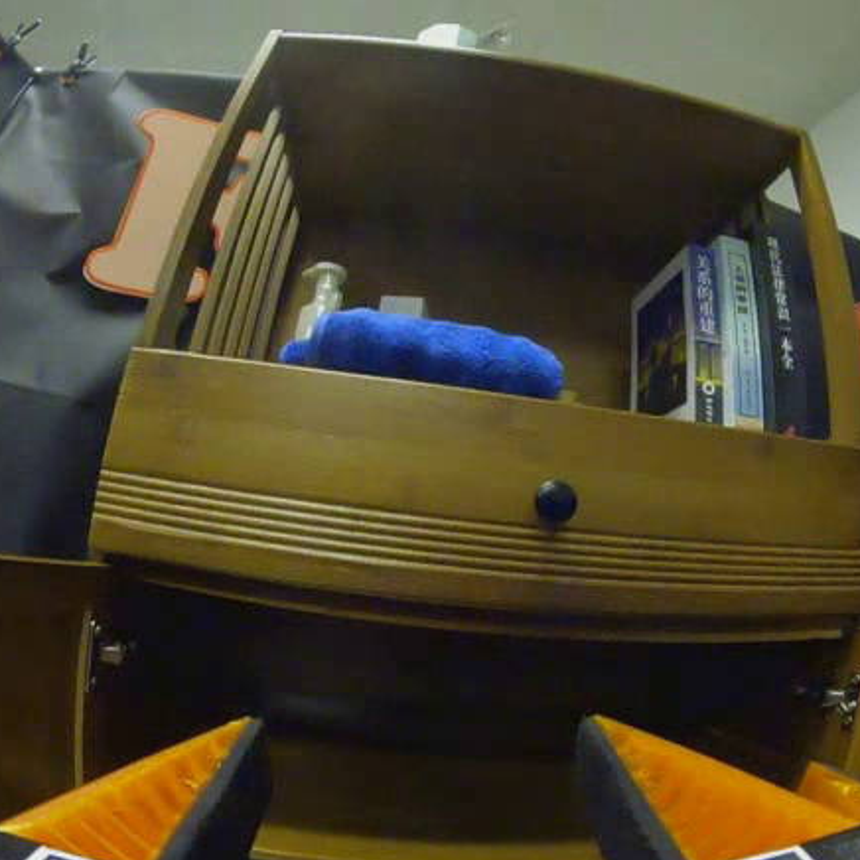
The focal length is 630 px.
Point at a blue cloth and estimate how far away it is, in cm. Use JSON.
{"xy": [429, 354], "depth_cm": 41.3}
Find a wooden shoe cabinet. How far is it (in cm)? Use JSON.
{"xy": [486, 494], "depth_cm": 35.2}
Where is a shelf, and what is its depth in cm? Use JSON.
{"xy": [429, 821], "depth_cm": 42.2}
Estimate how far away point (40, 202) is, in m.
0.720
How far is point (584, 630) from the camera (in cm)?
34.5
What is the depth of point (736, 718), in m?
0.470
